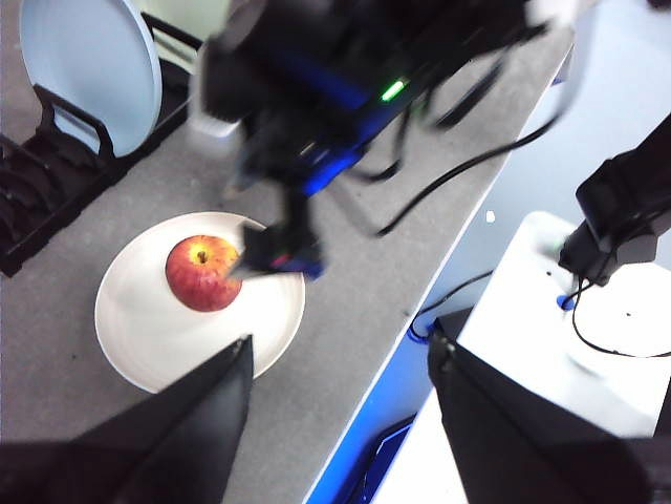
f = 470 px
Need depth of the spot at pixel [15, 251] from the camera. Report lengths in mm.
The camera is 494 mm from the spot at pixel [15, 251].
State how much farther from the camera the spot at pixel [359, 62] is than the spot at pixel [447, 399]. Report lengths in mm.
Roughly 100 mm farther from the camera.
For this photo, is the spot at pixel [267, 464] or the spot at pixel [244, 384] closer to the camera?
It looks like the spot at pixel [244, 384] is nearer.
